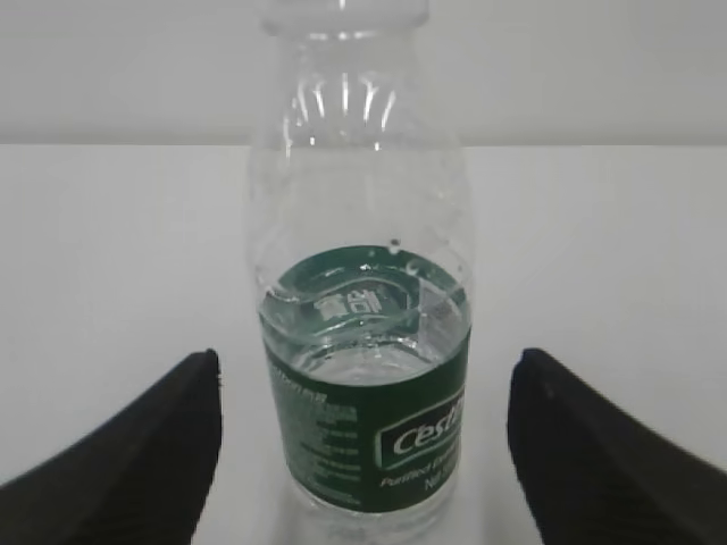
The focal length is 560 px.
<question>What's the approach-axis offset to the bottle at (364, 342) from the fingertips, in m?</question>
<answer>0.016m</answer>
